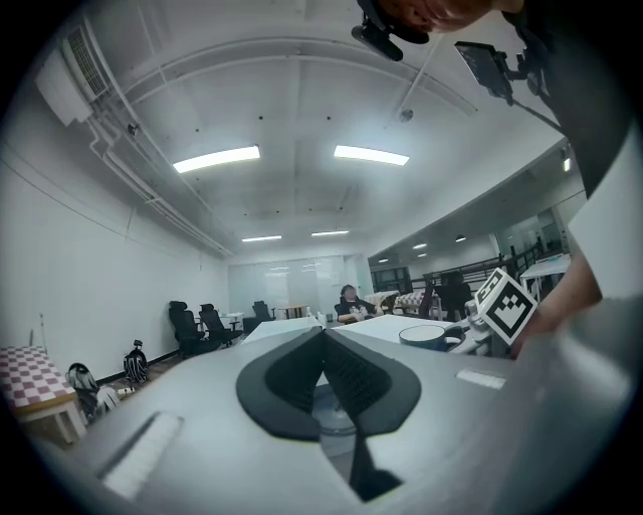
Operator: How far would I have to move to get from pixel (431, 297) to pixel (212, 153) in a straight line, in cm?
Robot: Estimated: 355.4 cm.
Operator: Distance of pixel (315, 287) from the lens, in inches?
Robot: Looks like 230.7 in.
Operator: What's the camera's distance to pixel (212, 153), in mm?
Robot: Its depth is about 1471 mm.
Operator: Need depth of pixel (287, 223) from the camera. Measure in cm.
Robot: I'd estimate 590.0 cm.
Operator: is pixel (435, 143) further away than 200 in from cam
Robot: no
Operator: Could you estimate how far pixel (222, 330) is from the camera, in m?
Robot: It's 2.760 m away.
